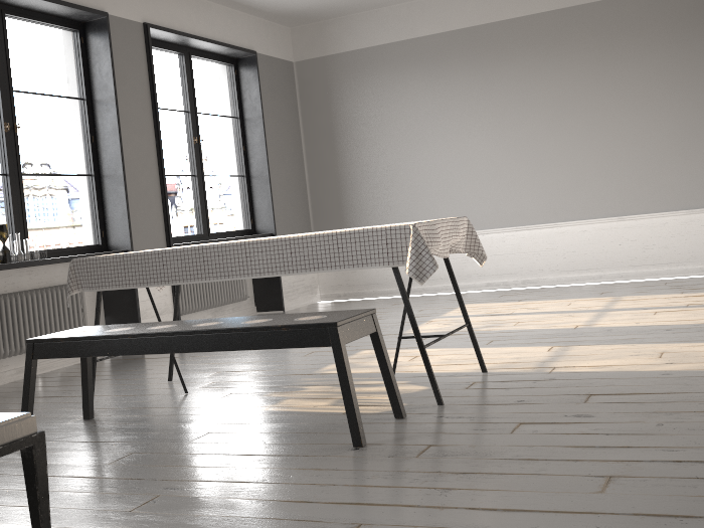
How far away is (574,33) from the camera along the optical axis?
8.40m

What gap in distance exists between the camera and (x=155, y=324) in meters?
4.00

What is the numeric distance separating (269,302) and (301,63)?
2.65 meters

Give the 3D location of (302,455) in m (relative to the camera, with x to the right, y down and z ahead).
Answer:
(-0.18, 0.69, 3.26)

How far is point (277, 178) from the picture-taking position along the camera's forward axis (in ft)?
29.6

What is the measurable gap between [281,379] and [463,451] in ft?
6.52

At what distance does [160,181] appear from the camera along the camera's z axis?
718 centimetres

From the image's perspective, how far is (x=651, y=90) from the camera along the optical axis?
8.18 meters

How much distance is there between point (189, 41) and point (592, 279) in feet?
14.3

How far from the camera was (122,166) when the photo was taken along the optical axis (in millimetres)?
6696

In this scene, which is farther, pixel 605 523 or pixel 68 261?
pixel 68 261

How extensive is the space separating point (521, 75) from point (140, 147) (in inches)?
151

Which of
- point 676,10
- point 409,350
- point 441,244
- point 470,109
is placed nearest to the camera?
point 441,244

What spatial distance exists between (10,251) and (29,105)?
46224mm

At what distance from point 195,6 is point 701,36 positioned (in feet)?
14.9

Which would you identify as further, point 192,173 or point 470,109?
point 470,109

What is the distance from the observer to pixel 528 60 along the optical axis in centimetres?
859

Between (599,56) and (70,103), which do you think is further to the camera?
(599,56)

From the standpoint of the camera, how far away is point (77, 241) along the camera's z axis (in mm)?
51307

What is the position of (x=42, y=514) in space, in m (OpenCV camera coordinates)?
(-0.62, 0.50, 1.79)

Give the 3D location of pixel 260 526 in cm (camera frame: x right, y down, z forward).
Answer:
(-26, 73, 253)

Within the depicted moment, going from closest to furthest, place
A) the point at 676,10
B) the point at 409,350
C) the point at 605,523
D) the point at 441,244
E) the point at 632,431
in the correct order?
the point at 605,523 < the point at 632,431 < the point at 441,244 < the point at 409,350 < the point at 676,10

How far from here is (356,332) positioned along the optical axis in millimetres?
3465
